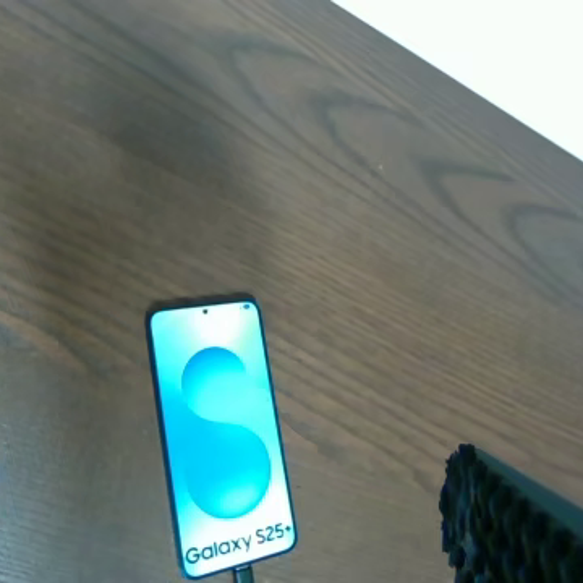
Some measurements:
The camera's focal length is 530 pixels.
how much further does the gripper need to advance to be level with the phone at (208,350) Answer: ~206 mm
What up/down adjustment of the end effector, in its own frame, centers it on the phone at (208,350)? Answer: 104 mm down
